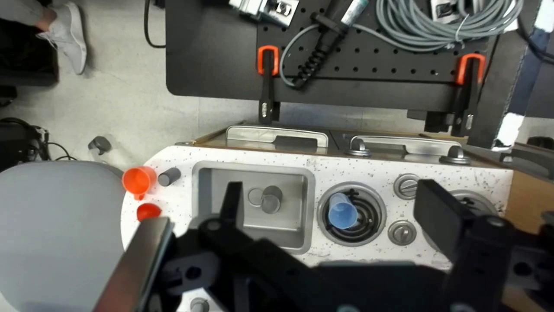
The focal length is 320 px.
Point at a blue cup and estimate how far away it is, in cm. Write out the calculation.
Pixel: (343, 212)
Endpoints: (329, 211), (356, 211)
Apparent span = 356 - 329 = 27 px
Physical span: about 4.8 cm
Depth = focal length * physical span / apparent span = 320 * 4.8 / 27 = 56.9 cm
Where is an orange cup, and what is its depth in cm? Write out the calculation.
Pixel: (139, 177)
Endpoints: (126, 170), (150, 188)
Apparent span = sqrt((150 - 126)^2 + (188 - 170)^2) = 30 px
Physical span: about 5.7 cm
Depth = focal length * physical span / apparent span = 320 * 5.7 / 30 = 60.8 cm
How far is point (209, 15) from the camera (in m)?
0.461
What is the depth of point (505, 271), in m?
0.084
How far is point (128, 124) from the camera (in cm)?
121.6
